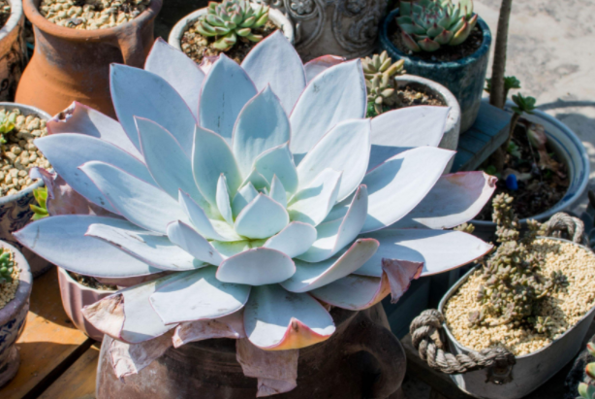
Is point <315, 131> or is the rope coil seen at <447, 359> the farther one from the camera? The rope coil seen at <447, 359>, it's more distant.
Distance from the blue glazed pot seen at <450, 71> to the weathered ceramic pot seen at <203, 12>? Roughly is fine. Straight line: 23 centimeters.
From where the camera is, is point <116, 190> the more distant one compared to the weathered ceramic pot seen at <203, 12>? No
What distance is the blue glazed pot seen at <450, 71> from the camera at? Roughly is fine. That's 84 centimeters.
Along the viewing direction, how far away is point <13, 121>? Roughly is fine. I'd say 73 centimeters.
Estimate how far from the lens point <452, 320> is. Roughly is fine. 68 centimeters, roughly.
